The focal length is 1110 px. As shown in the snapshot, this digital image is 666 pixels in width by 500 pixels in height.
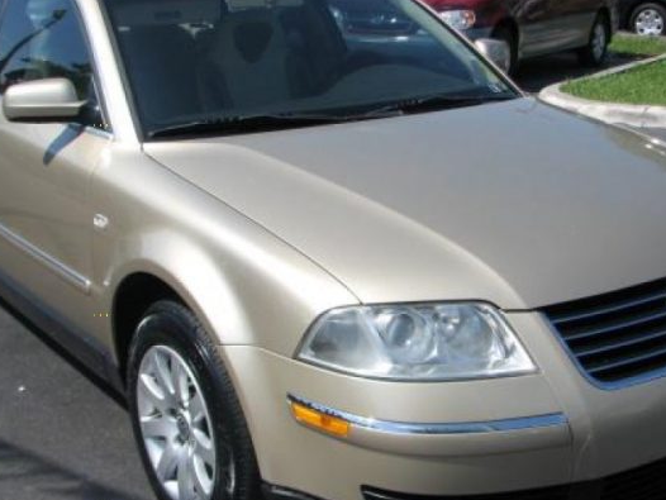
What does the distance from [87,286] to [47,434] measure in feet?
2.39

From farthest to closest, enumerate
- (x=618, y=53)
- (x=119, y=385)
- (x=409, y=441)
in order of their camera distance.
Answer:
1. (x=618, y=53)
2. (x=119, y=385)
3. (x=409, y=441)

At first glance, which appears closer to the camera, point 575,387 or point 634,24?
point 575,387

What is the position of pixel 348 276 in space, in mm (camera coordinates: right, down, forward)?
(40, 66, 2763)

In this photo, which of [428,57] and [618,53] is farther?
[618,53]

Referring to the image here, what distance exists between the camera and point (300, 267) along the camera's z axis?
2818 millimetres

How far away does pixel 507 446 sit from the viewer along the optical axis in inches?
103

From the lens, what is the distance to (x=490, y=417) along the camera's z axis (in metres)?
2.61

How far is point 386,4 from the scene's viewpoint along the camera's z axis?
182 inches

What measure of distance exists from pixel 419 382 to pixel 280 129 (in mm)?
1355

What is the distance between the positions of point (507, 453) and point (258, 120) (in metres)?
1.61

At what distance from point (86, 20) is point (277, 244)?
4.88 feet

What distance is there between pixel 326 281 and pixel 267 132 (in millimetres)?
1062

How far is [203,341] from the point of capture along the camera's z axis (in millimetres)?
3024

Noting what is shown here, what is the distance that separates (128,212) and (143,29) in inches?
33.1

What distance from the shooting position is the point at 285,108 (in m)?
3.87

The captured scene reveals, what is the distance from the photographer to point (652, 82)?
1110 centimetres

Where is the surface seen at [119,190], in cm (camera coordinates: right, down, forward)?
(-67, -19, 349)

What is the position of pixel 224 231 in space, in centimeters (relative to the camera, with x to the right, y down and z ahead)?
(-30, -5, 305)

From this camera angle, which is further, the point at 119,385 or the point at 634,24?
the point at 634,24

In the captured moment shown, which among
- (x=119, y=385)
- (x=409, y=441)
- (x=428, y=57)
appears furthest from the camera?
(x=428, y=57)

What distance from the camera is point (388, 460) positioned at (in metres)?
2.65

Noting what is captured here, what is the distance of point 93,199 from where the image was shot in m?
3.63
